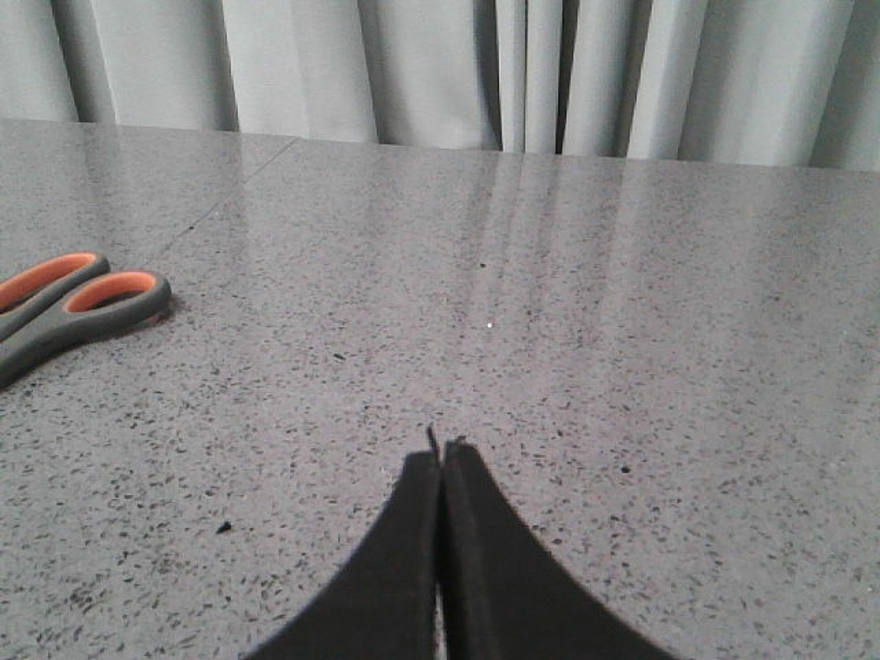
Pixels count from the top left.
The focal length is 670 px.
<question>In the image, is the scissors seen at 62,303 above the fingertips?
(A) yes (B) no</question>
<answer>(A) yes</answer>
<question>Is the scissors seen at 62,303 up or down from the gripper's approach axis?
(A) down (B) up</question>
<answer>(A) down</answer>
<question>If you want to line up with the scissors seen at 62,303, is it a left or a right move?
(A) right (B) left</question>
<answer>(B) left</answer>
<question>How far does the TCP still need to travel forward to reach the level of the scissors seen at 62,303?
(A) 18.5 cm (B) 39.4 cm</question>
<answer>(A) 18.5 cm</answer>
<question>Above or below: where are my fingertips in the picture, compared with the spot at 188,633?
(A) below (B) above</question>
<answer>(B) above</answer>
